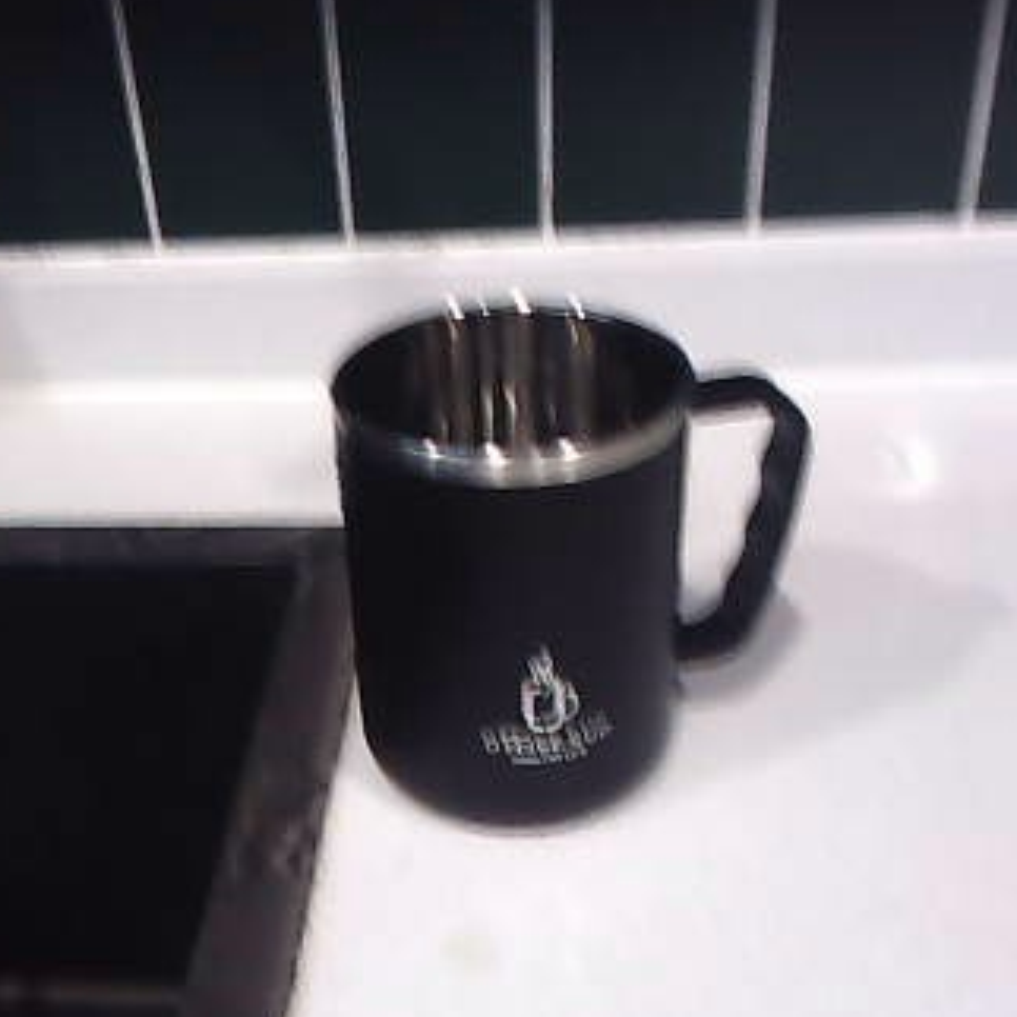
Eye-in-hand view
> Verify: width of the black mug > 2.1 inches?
Yes
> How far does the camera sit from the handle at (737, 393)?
13.5 inches
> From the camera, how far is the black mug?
12.9 inches
